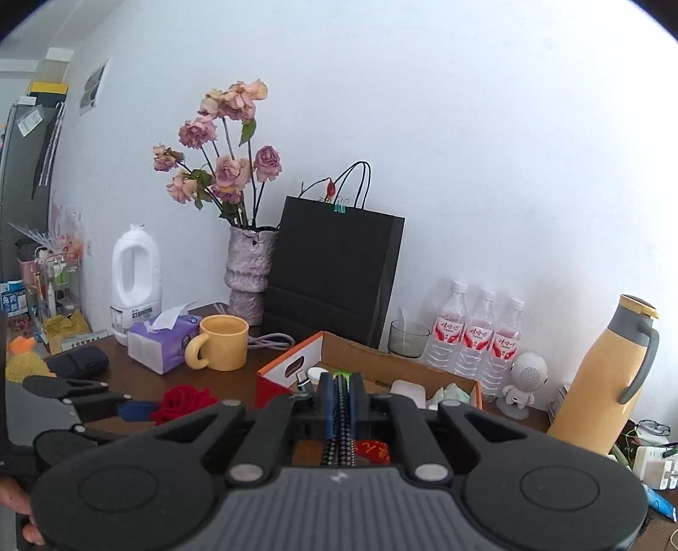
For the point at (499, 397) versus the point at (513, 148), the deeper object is the point at (499, 397).
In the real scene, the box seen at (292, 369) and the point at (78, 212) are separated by 1.779 meters, point to point.
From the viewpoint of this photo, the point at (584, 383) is 0.408 meters away.
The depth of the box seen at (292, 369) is 0.554 meters.
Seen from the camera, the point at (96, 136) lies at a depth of 1.153 meters.
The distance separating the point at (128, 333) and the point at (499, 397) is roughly 0.777 meters.
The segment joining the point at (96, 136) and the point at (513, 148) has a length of 1.920 meters.
